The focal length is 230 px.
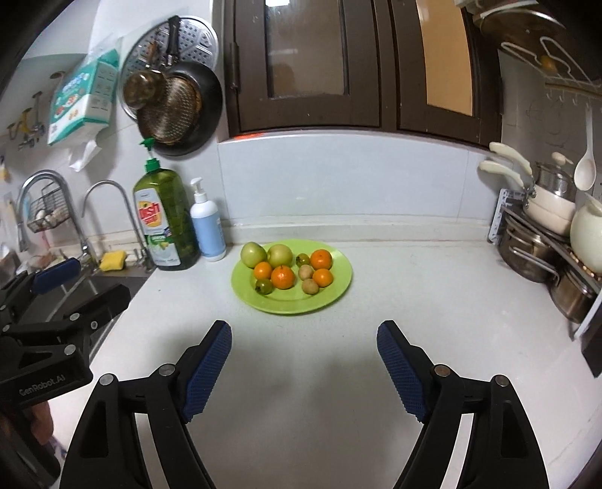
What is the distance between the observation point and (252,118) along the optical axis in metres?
0.47

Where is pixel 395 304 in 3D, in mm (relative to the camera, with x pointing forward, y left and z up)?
(363, -152, -77)

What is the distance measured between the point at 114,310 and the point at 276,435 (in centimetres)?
20.3

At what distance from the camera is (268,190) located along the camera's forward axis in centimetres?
50.3

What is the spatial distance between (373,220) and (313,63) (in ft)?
1.36

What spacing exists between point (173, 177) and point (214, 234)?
6.05 inches

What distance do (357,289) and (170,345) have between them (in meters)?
0.33

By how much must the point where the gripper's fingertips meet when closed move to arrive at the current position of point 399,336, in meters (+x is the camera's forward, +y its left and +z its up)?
(-0.033, -0.042, 0.001)

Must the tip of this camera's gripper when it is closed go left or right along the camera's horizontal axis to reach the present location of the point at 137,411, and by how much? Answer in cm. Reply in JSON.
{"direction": "left", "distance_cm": 6.5}

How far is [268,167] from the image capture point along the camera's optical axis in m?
0.47

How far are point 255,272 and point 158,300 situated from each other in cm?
20.8

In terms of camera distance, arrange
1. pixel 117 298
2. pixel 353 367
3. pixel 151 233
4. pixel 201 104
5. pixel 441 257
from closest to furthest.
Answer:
pixel 117 298, pixel 353 367, pixel 201 104, pixel 151 233, pixel 441 257

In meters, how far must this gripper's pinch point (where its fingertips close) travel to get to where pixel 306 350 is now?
0.19

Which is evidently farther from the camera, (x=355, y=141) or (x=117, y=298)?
(x=355, y=141)

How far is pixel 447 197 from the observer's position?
0.49m

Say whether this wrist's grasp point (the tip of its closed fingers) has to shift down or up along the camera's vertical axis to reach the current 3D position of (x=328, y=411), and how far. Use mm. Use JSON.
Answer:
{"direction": "down", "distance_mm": 136}

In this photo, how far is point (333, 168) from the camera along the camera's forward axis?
18.56 inches

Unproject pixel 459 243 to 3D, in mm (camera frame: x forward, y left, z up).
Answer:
(524, -416, 41)

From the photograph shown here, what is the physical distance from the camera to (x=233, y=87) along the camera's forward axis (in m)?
0.41

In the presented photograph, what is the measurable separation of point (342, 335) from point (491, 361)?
241 mm

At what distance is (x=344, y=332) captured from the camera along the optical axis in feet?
1.06

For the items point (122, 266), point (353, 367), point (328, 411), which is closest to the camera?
point (328, 411)

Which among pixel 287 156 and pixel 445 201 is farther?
pixel 445 201

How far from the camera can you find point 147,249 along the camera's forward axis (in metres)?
0.49

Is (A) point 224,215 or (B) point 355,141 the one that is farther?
(A) point 224,215

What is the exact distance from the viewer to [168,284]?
43.2cm

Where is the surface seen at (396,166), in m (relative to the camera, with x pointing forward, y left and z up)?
(0.460, -0.204, 0.206)
